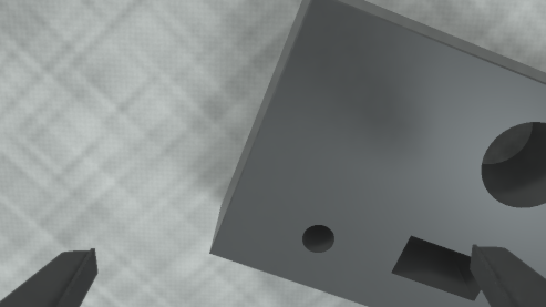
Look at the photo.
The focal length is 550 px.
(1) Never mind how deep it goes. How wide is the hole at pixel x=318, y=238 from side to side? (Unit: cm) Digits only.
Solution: 1.0
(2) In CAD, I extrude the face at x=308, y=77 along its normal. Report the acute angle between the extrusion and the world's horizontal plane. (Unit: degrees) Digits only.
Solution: 90
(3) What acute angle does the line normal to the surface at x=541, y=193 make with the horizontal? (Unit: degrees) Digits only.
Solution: 0
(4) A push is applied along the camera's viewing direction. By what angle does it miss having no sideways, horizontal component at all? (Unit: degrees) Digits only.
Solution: 24
